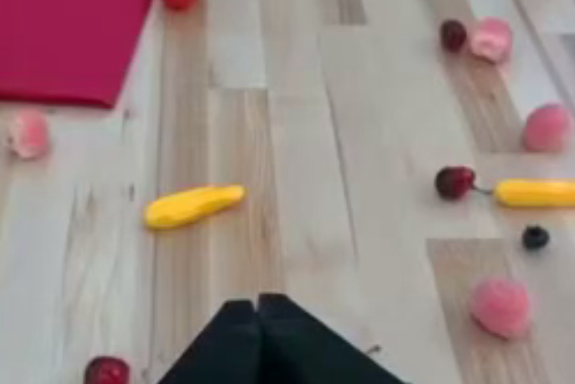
<question>What's the minimum gripper opening that fits around the pink toy fruit at 502,297 (centimetres)? Reply in plain English.</question>
<answer>About 3.1 centimeters across.</answer>
<question>Depth to the pink toy fruit at 502,297, please. (in centimetres) Reply in plain English.</question>
<answer>Its depth is about 41.2 centimeters.</answer>
